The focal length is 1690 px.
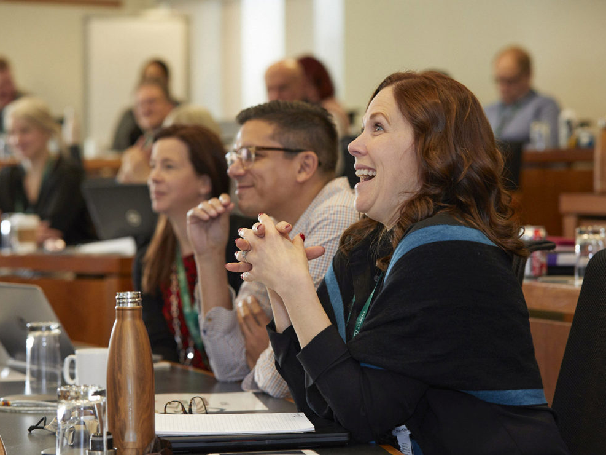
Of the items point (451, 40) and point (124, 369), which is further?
point (451, 40)

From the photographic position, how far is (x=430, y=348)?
89.8 inches

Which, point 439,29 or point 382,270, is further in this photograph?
point 439,29

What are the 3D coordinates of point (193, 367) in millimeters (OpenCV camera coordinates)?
(-278, 353, 4260)

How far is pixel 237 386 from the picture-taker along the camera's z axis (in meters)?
3.39

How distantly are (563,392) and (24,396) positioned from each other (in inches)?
40.2

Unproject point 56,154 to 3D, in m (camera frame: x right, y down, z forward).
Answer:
(-1.28, -0.38, 8.79)

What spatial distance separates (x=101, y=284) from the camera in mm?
6695

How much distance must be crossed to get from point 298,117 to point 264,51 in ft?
40.7

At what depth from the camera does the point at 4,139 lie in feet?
41.9

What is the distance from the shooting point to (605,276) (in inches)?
102

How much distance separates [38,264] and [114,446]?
15.7 ft

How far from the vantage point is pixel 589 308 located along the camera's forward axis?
262 centimetres

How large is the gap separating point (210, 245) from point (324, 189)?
299 millimetres

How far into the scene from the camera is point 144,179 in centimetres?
839

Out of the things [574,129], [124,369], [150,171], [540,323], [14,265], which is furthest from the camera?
[574,129]

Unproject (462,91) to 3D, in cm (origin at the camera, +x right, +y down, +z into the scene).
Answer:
(25, -21, 261)

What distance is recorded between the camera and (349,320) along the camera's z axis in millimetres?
2713

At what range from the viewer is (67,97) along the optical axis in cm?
1759

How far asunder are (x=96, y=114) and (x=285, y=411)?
1486cm

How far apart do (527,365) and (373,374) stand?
0.71 ft

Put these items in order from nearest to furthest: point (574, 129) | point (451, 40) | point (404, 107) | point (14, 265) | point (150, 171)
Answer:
1. point (404, 107)
2. point (14, 265)
3. point (150, 171)
4. point (574, 129)
5. point (451, 40)

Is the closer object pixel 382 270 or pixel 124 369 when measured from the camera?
pixel 124 369
